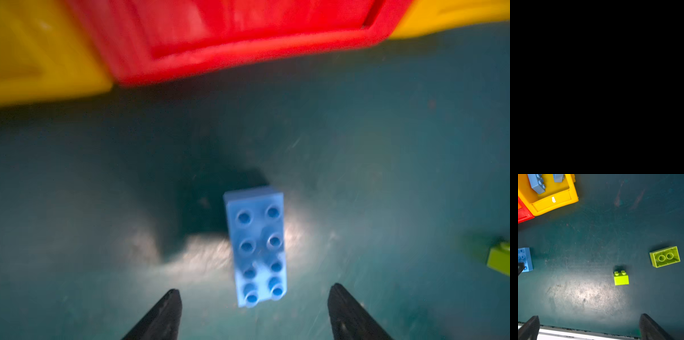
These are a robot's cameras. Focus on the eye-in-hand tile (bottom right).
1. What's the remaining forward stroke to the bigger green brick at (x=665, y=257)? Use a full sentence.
Projected onto the approach axis, the distance from the fingertips to the bigger green brick at (x=665, y=257) comes to 14.7 cm.
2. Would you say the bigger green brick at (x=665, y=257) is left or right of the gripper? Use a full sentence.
For alignment with the bigger green brick at (x=665, y=257), the direction of travel is right.
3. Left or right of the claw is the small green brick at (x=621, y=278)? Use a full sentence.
Measured against the claw, the small green brick at (x=621, y=278) lies right.
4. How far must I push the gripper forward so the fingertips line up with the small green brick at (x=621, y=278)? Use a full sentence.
Along the tool axis, the small green brick at (x=621, y=278) sits beyond the tool tip by 13.9 cm.
